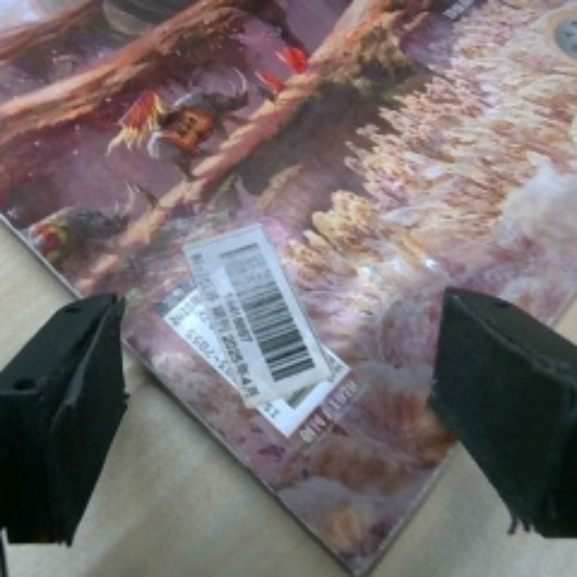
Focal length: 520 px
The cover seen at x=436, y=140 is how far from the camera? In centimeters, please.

about 14.0 cm

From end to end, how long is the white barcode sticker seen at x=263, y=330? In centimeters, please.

about 3.9 cm

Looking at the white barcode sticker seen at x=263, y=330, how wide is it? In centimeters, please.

about 1.9 cm

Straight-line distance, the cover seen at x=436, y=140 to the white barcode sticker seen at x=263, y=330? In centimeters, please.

about 7.2 cm

